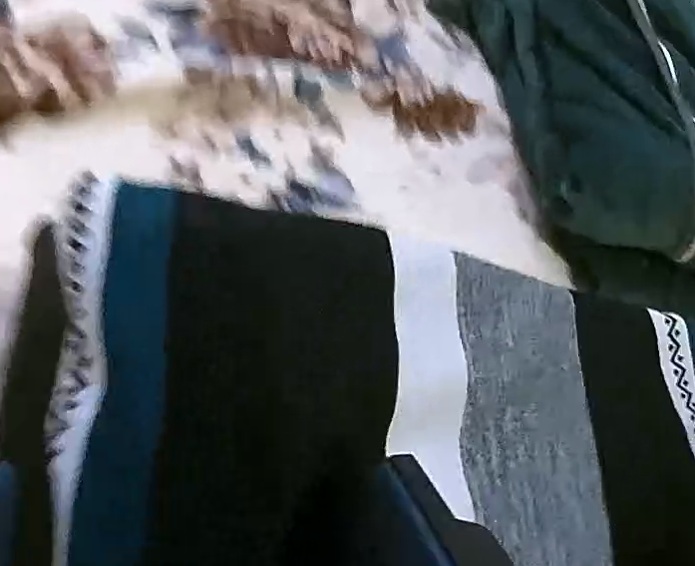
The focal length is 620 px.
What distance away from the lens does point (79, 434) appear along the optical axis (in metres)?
0.117

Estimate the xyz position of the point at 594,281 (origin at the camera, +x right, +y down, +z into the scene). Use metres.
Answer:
(0.194, -0.002, 0.453)

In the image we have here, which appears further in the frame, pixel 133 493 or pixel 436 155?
pixel 436 155

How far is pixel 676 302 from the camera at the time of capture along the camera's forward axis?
0.426m

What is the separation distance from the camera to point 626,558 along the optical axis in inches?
6.80

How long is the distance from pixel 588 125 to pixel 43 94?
381 mm

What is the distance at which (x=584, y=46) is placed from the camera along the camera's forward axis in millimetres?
470

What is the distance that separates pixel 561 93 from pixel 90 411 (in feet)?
1.503

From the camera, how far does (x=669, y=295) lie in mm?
425

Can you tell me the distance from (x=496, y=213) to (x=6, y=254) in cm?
33.4

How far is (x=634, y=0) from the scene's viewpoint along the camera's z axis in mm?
457

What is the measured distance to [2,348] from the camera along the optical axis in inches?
9.25

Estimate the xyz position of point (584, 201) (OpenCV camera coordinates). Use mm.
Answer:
(174, -58, 420)

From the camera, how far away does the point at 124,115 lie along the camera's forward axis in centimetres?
32.9

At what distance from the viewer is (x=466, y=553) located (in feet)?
0.276

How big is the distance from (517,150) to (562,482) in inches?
14.96

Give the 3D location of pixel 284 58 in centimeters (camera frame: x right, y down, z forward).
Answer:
(-4.0, -16.1, 42.2)

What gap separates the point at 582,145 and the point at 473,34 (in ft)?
0.690

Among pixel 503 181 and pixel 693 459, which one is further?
pixel 503 181

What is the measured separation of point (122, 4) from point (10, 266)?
8.87 inches

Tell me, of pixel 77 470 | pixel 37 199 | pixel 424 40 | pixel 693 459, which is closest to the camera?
pixel 77 470

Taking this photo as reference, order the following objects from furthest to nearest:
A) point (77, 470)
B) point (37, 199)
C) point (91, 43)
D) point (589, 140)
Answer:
1. point (589, 140)
2. point (91, 43)
3. point (37, 199)
4. point (77, 470)

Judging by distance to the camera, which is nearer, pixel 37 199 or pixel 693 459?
pixel 693 459
